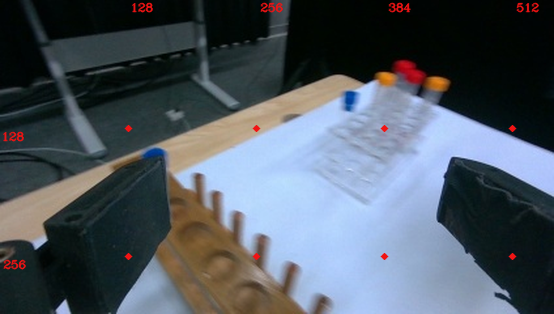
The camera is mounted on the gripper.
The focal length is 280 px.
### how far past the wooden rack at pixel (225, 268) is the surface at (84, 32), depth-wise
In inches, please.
54.8 inches.

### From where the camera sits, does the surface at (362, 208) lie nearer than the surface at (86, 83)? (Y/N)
Y.

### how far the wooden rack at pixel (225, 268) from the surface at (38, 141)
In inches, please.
62.0 inches.

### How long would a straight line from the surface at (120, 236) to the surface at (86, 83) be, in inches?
80.1 inches.

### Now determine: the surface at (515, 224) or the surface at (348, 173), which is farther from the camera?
The surface at (348, 173).

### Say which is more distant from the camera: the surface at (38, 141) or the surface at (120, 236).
The surface at (38, 141).

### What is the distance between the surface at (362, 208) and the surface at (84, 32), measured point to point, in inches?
73.5 inches.

